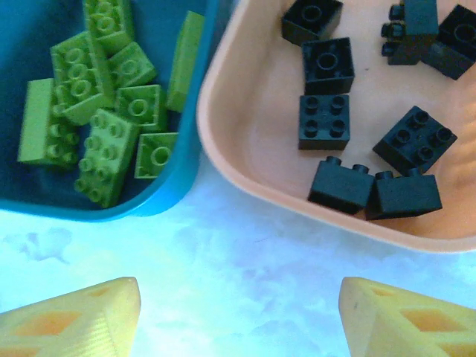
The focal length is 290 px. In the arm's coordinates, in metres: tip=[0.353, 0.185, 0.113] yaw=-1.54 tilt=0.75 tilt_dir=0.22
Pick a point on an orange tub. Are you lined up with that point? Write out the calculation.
Orange tub: pixel (245, 149)
Going straight down, the gripper lands at: (266, 278)
Offset right in the picture ≈ -0.010 m
Offset up in the picture ≈ 0.087 m
Picture right, in the arm's axes = (cos(yaw), sin(yaw)) = (cos(-1.54), sin(-1.54)) = (0.031, -1.000)
Picture up, in the arm's axes = (-sin(yaw), cos(yaw)) = (1.000, 0.031)
Move = offset right * picture right + offset up * picture up = -0.010 * (0.031, -1.000) + 0.087 * (1.000, 0.031) = (0.087, 0.013) m
Goal = tip + move = (0.353, 0.185) + (0.087, 0.013) = (0.440, 0.198) m
Length of the move = sqrt(0.087^2 + 0.013^2) = 0.088 m
Lined up (within 0.02 m)? 0.088 >= 0.02, so no
